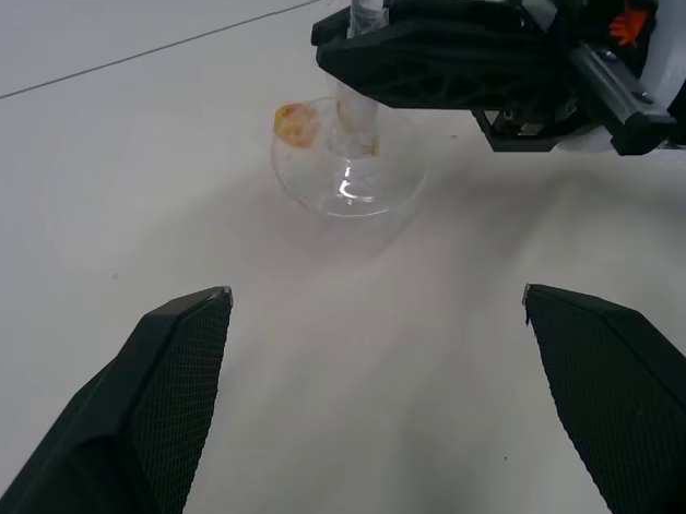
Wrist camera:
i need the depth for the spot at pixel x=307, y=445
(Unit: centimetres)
Close to 14.6 centimetres.
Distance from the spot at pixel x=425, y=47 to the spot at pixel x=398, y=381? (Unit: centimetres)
11.7 centimetres or so.
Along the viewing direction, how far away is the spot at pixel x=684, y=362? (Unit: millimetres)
The camera is 63 millimetres from the spot at pixel x=684, y=362.
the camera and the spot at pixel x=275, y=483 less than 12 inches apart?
yep
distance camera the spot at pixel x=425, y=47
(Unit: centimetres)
Approximately 12.5 centimetres.
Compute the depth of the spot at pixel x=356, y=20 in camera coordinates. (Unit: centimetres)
I'd estimate 12.9 centimetres.
